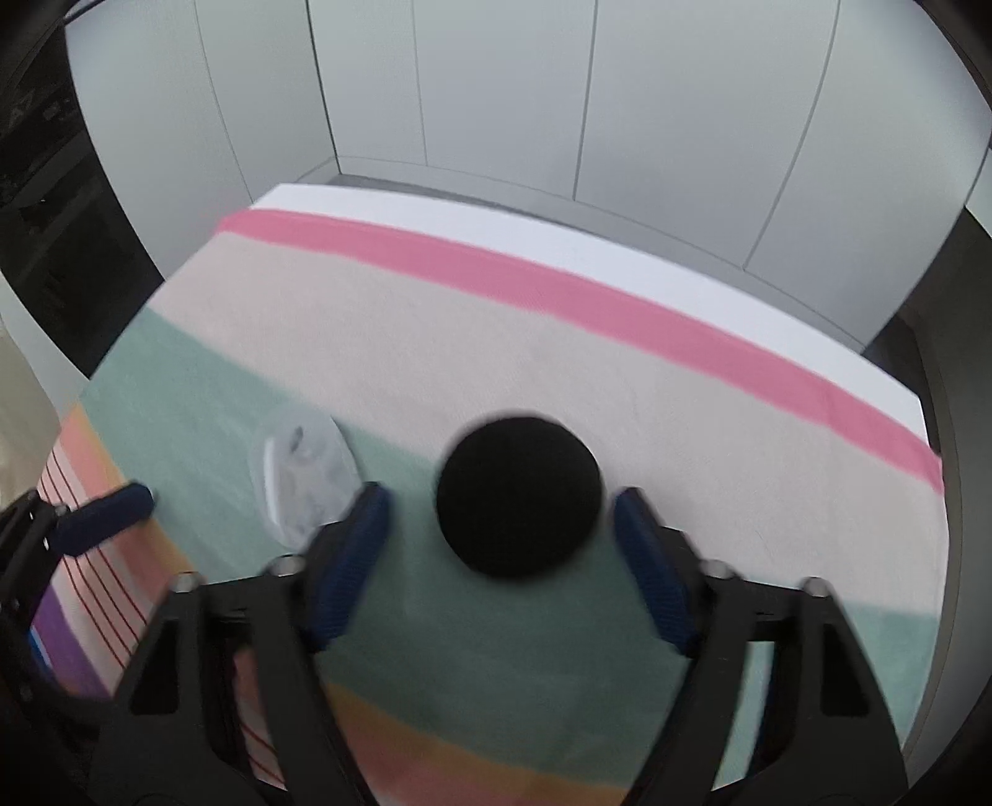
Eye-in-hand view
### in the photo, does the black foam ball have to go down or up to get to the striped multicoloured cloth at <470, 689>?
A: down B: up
A: down

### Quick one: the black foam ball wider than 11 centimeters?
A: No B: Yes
A: No

